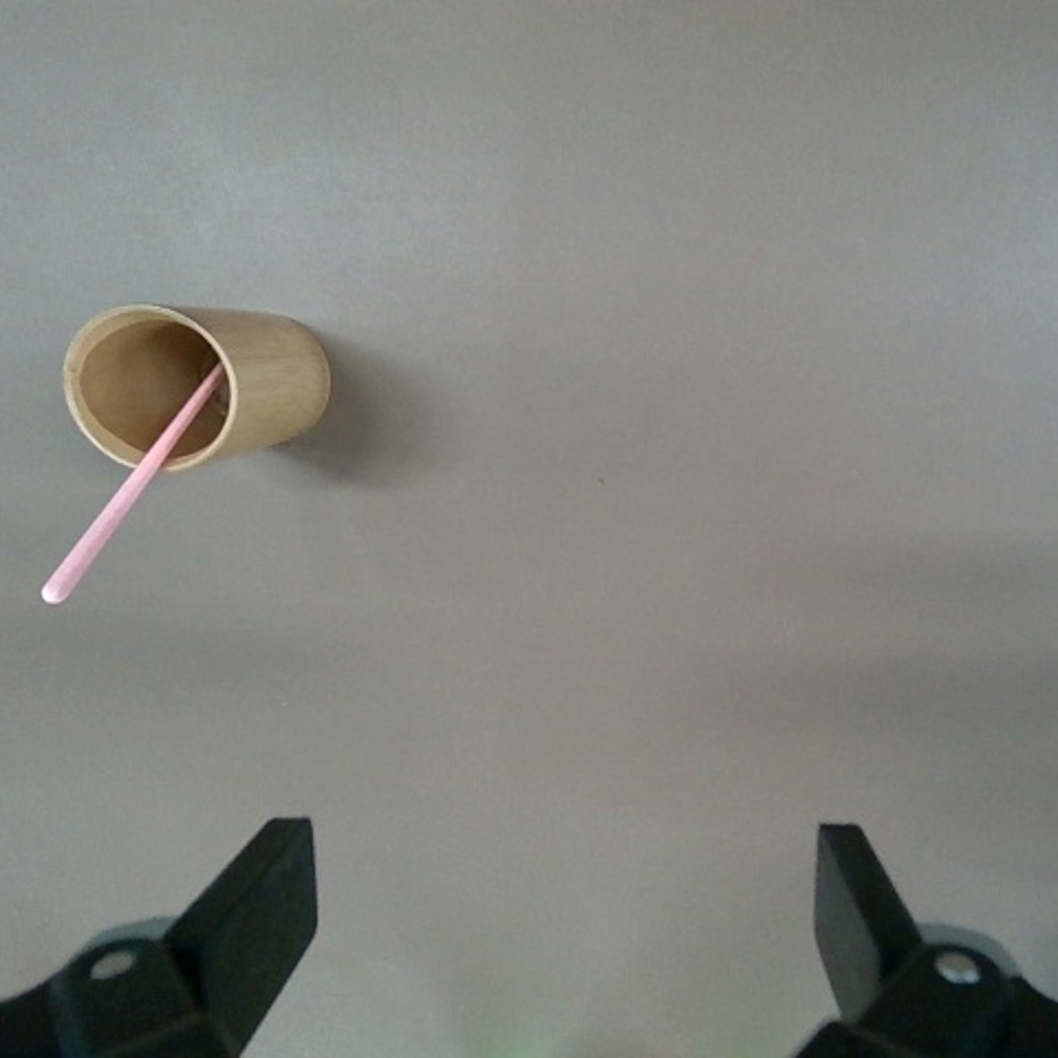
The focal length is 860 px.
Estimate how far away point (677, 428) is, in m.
0.526
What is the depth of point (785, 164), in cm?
49.0
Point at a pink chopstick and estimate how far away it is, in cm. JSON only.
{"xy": [65, 578], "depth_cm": 34.6}
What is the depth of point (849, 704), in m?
0.564
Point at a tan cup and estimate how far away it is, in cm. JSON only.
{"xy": [137, 358], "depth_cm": 44.4}
